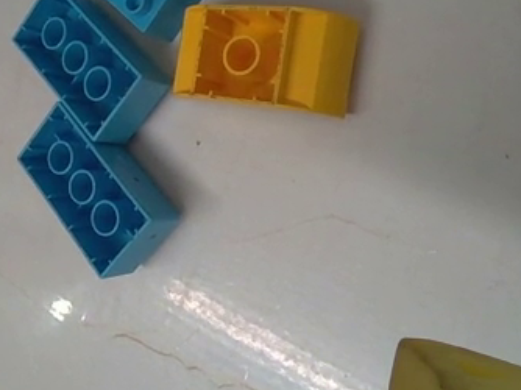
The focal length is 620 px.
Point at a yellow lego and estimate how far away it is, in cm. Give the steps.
Location: (242, 53)
Opposite edges: (180, 43), (350, 66)
Span in the image = √((350 − 180)² + (66 − 43)²) = 172 px
Actual span ≈ 5.8 cm
Distance = focal length × actual span ÷ span in the image = 620 × 5.8 ÷ 172 = 20.9 cm
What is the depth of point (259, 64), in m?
0.197
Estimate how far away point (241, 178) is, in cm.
22.0
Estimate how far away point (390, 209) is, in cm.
19.2
